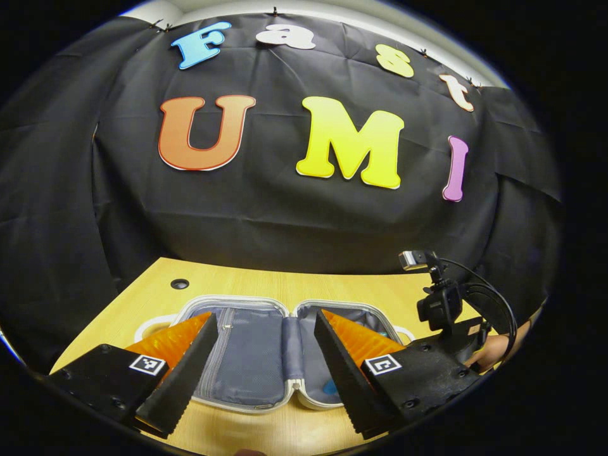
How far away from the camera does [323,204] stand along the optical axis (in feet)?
1.833

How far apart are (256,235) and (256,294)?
188 millimetres

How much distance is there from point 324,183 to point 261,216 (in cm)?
20.3

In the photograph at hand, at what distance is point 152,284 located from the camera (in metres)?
0.380

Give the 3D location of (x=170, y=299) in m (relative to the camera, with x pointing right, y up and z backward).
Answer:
(-0.295, -0.187, -0.355)

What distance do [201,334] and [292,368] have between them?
19.5 centimetres

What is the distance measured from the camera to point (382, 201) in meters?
0.588

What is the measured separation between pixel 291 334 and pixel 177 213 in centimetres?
46.5

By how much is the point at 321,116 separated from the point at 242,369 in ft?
2.161

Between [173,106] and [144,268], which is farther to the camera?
[144,268]

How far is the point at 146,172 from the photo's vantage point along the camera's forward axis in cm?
42.0

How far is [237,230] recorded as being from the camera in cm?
53.8

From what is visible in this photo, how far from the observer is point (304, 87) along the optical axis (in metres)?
0.445

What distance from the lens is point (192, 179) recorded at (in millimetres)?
466

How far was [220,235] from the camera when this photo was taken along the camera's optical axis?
533 mm

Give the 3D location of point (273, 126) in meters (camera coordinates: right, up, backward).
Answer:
(-0.071, 0.307, -0.470)

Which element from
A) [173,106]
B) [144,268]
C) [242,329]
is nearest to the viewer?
[242,329]

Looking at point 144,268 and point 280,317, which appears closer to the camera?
point 280,317

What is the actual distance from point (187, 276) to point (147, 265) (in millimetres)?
210

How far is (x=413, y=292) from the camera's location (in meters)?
0.591

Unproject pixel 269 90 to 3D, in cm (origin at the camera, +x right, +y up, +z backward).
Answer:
(-7.6, 43.8, -43.4)

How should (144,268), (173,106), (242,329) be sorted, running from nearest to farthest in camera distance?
(242,329)
(173,106)
(144,268)

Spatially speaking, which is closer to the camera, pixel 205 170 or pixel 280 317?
pixel 280 317
